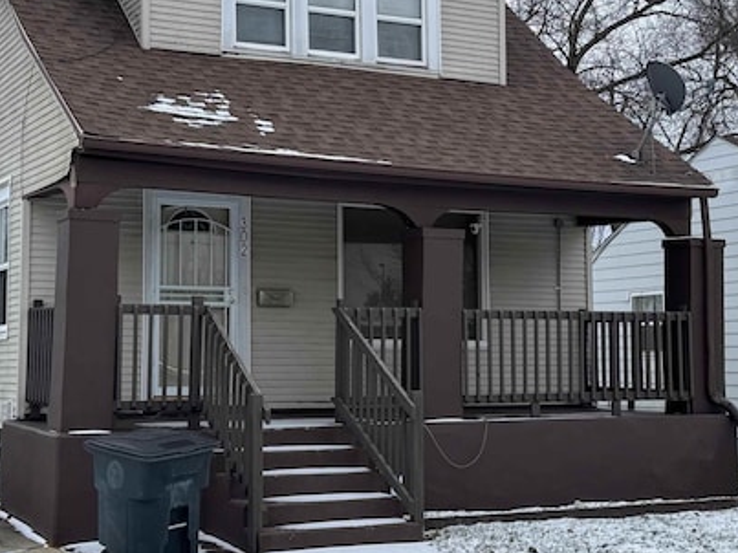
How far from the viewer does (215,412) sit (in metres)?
10.3

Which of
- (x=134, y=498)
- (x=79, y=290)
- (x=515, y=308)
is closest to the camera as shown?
(x=134, y=498)

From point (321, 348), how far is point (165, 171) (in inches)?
128

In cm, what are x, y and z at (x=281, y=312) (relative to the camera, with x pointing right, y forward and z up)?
(-89, 1301, -36)

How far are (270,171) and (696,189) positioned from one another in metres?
4.52

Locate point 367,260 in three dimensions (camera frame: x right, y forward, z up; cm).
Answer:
(-2, 1360, 17)

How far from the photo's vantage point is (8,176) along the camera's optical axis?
41.9ft

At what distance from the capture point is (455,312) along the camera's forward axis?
11.8 m

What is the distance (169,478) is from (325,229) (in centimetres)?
509

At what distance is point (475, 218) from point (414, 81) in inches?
65.1

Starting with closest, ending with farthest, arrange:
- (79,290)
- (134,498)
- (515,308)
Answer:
(134,498)
(79,290)
(515,308)

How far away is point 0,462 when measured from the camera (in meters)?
12.1

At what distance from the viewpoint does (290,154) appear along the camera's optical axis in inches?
435

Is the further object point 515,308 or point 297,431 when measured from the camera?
point 515,308

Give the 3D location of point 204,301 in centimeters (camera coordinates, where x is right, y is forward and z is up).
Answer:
(-148, 1151, -22)

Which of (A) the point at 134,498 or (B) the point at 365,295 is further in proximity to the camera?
(B) the point at 365,295

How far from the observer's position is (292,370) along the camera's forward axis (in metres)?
13.0

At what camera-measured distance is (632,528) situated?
10701 millimetres

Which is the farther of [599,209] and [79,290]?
[599,209]

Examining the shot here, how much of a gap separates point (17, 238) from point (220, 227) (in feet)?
6.48

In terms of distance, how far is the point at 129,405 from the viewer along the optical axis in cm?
1057

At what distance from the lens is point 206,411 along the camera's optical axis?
10.5 meters

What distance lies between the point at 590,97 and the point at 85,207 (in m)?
6.62
